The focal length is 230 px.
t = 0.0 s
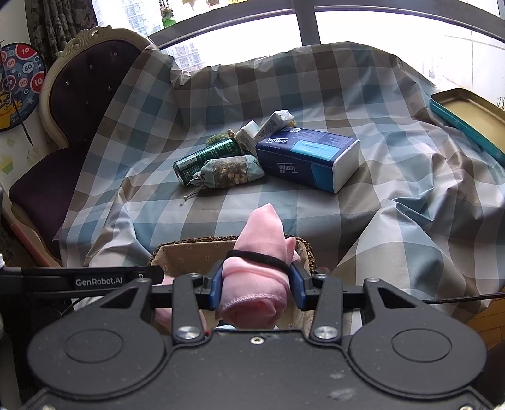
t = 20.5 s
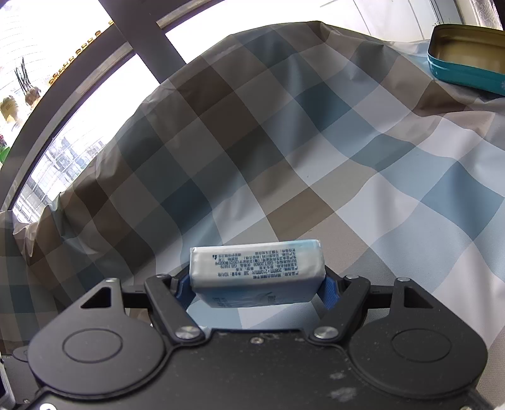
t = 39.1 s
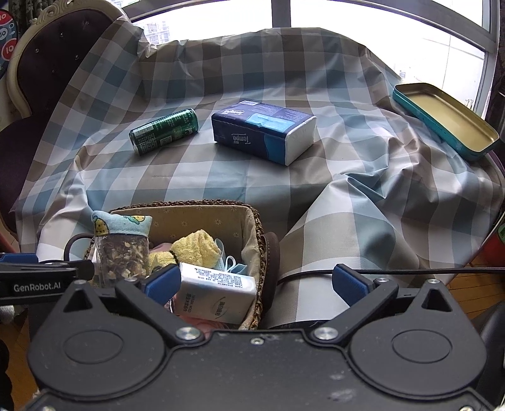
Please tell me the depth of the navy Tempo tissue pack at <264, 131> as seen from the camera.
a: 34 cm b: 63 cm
a
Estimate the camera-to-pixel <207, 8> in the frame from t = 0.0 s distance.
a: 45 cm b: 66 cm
b
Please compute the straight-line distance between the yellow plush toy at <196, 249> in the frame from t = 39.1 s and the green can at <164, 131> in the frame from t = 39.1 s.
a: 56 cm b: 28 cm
b
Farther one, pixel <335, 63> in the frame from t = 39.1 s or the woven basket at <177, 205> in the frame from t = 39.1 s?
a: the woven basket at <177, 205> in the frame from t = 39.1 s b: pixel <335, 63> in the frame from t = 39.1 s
b
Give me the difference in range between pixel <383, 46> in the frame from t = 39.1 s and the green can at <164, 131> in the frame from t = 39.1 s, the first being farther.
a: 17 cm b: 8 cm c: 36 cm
c
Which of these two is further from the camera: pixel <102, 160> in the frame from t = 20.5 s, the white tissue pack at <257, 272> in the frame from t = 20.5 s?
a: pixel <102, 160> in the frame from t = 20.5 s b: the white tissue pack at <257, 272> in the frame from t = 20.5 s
a
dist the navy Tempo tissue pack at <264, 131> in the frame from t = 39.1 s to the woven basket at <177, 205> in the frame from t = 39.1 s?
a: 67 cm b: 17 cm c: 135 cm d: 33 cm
b
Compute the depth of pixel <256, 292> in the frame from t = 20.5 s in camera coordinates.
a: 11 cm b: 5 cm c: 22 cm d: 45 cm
a
